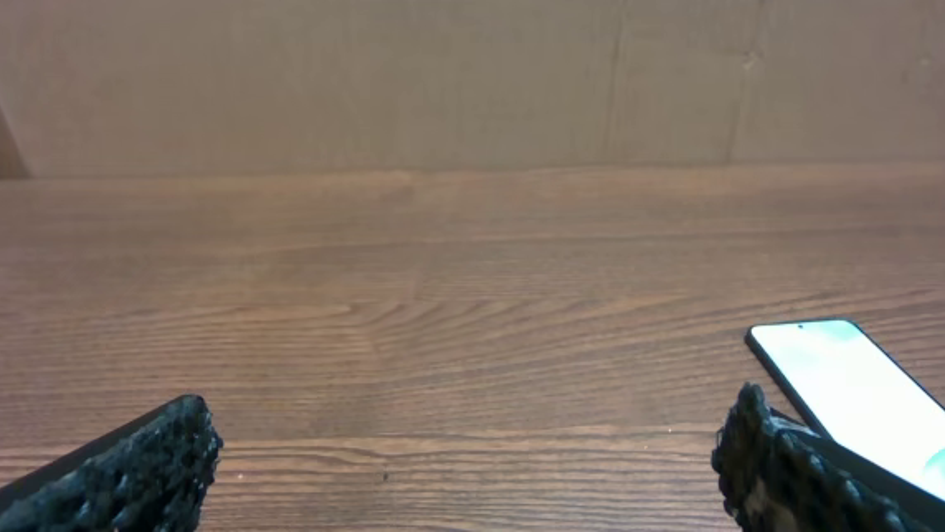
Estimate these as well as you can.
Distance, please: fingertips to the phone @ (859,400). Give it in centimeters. 31.0
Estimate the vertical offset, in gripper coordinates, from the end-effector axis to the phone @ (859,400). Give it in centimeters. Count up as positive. -14.7
